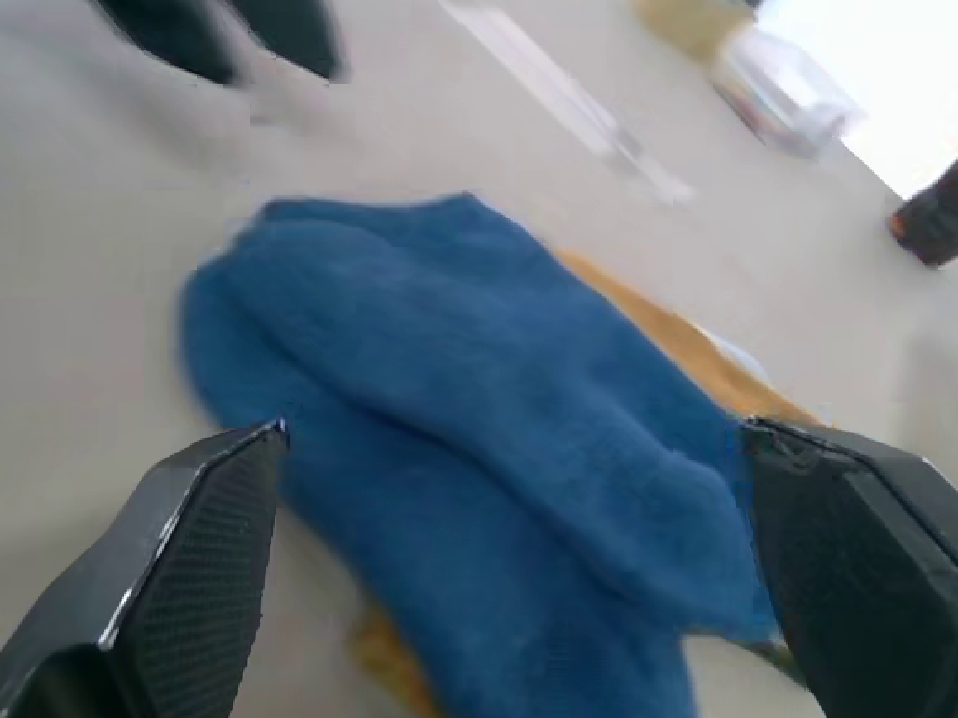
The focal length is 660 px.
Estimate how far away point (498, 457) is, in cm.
16.0
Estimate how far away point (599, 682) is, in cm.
14.6
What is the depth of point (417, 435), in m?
0.166
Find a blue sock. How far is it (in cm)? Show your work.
Location: (479, 409)
Endpoints: (302, 201), (694, 700)
Size in the image = √((694 − 302)² + (700 − 201)²) = 635 px
True size ≈ 17.1 cm
Depth = focal length × true size ÷ size in the image = 660 × 17.1 ÷ 635 = 17.8 cm
